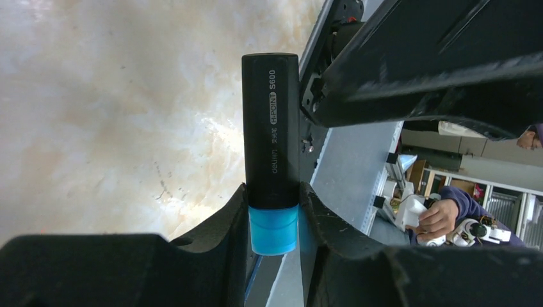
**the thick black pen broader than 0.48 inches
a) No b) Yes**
b

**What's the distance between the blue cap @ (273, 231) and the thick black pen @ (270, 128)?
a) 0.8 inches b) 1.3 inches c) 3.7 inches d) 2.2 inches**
d

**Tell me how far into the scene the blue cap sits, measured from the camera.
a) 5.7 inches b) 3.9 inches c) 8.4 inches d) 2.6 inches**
a

